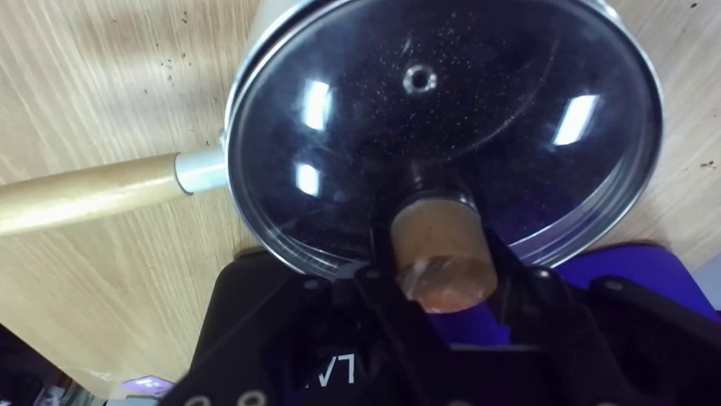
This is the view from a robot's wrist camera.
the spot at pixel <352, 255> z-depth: 7.7 inches
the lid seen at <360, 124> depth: 6.0 inches
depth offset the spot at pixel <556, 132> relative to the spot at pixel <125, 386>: -23.4 inches
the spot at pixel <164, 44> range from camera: 9.1 inches
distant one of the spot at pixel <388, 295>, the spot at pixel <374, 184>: the spot at pixel <374, 184>
